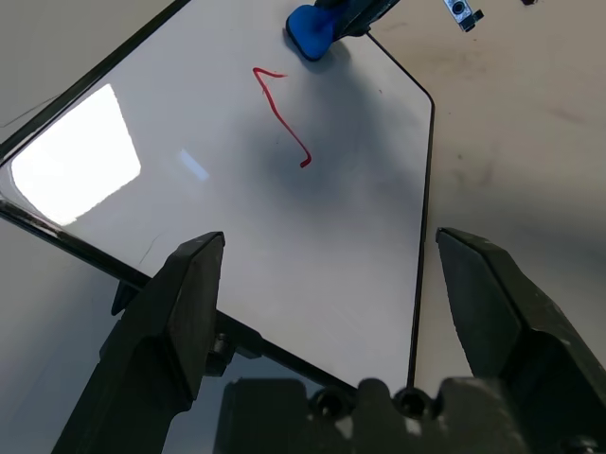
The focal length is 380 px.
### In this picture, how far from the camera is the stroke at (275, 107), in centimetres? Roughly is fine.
24 centimetres

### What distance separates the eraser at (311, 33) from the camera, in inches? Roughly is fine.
11 inches

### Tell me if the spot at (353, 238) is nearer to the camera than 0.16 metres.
no

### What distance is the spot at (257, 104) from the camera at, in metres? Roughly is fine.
0.23 metres

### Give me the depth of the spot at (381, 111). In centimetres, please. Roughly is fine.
31 centimetres

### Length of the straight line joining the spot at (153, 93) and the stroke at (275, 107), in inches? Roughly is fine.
3 inches

